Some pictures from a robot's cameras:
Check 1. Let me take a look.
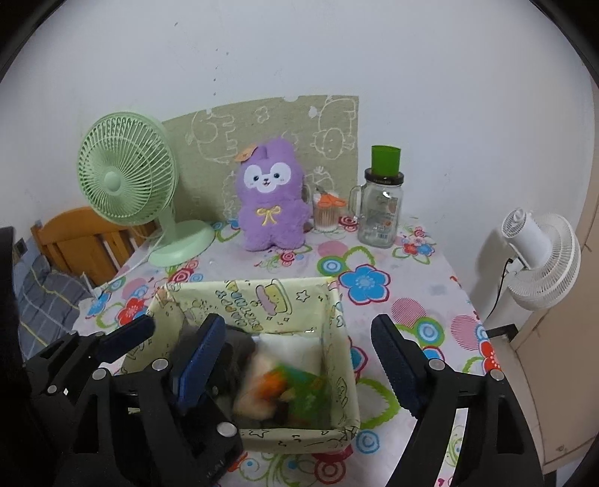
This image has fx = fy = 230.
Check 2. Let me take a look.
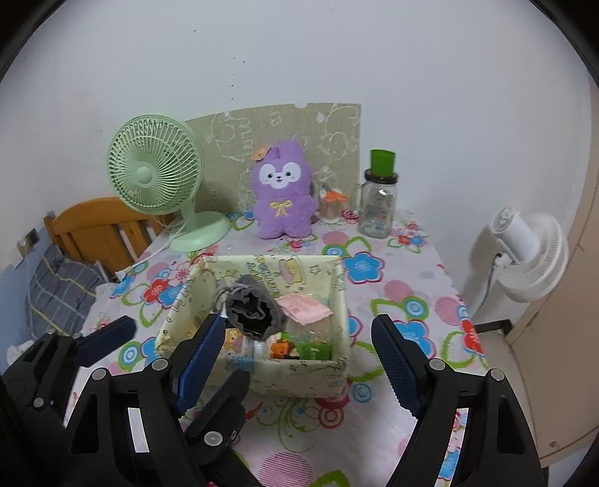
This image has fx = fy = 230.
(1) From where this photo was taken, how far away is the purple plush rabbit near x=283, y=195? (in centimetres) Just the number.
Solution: 47.3
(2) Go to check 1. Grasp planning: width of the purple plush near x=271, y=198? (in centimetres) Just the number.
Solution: 12.1
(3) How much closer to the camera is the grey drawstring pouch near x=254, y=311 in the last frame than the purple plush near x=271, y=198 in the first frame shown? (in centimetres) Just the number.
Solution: 16.8
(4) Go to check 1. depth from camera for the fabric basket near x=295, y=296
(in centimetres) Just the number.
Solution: 23.3
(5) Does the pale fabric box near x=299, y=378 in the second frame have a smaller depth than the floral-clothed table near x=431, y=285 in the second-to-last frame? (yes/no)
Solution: Yes
